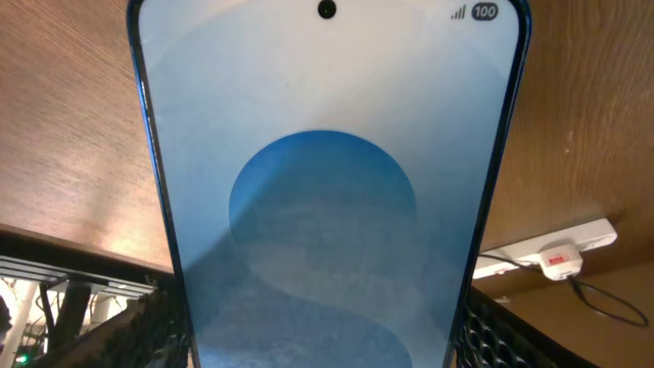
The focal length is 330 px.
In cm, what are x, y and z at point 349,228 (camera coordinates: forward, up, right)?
(7.6, -1.0, 0.5)

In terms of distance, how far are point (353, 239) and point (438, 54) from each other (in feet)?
0.141

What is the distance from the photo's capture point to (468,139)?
0.224 ft

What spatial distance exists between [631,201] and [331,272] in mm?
529

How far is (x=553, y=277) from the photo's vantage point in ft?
1.596

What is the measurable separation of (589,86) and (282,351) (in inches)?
11.14

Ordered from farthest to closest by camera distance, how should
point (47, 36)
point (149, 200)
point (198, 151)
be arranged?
1. point (149, 200)
2. point (47, 36)
3. point (198, 151)

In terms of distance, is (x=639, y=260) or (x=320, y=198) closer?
(x=320, y=198)

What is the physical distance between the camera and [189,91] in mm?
66

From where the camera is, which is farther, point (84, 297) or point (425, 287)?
point (84, 297)

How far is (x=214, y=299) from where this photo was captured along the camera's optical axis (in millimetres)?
85

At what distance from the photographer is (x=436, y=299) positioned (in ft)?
0.274

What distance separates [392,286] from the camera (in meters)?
0.082

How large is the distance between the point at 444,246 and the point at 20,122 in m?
0.264

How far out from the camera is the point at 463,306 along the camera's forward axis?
0.085 metres

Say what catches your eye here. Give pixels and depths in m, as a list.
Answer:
- white socket [592,234]: 0.472 m

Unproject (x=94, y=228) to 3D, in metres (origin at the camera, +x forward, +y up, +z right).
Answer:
(0.328, -0.044, -0.233)

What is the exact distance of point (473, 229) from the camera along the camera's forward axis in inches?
3.01
